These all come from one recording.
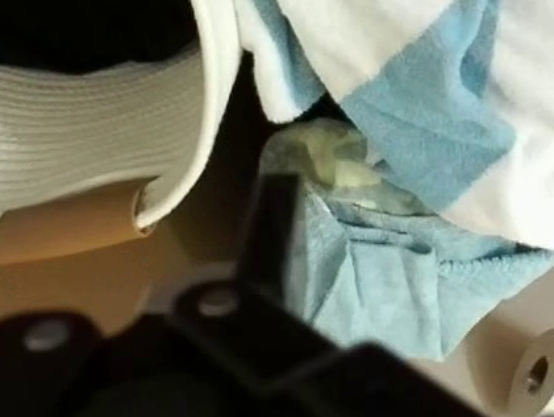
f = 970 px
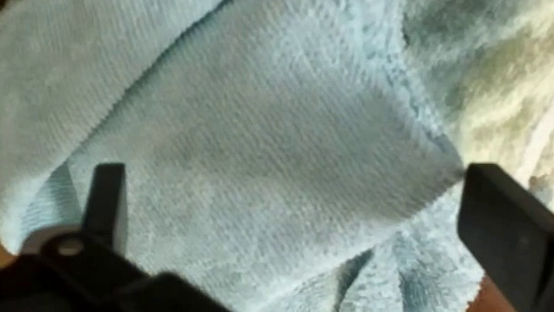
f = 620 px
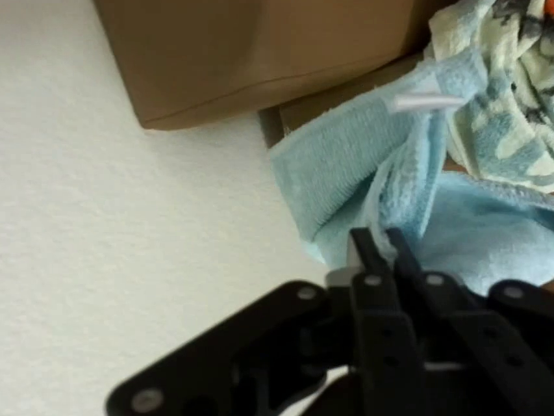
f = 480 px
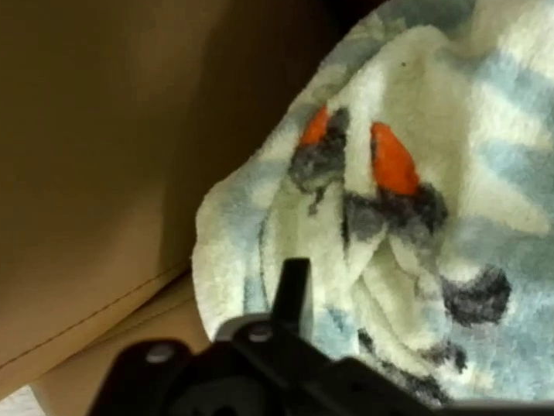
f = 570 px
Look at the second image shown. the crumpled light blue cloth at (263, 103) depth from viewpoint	0.167 m
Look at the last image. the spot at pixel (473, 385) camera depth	0.181 m
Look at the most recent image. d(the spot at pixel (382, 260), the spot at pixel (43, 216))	0.127 m
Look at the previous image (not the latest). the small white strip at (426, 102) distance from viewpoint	0.159 m
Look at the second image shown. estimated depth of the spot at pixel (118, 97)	0.170 m
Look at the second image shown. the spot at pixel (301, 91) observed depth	0.168 m
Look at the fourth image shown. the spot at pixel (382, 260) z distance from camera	0.196 m
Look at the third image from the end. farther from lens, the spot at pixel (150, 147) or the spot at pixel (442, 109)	The spot at pixel (442, 109)
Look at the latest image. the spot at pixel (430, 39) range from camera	0.202 m
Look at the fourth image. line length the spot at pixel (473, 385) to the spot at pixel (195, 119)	0.174 m
